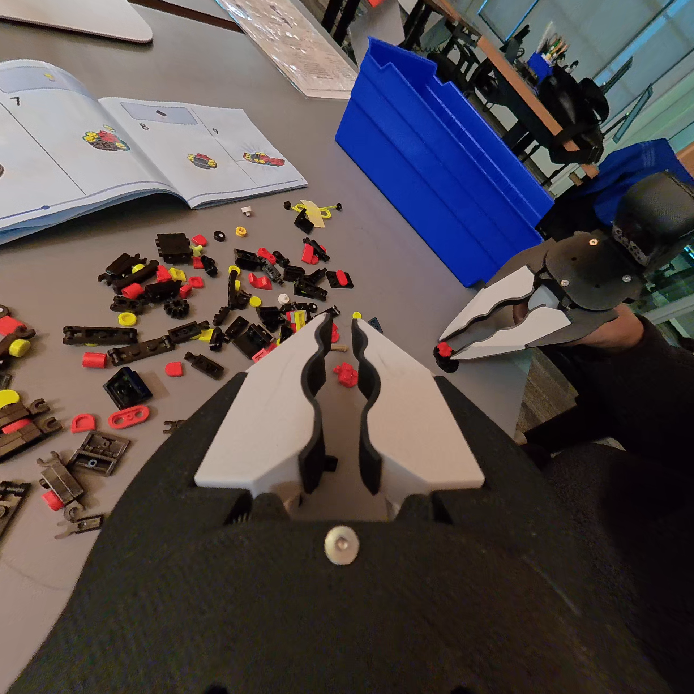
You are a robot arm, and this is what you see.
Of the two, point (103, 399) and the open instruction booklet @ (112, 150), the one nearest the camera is point (103, 399).
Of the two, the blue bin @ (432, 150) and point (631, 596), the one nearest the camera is point (631, 596).
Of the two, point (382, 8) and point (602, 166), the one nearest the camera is point (602, 166).
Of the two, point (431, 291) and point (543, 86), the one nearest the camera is point (431, 291).
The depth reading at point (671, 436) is 296 millimeters.
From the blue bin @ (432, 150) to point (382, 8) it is 3096 millimeters.
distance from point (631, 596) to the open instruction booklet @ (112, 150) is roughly 427 millimeters
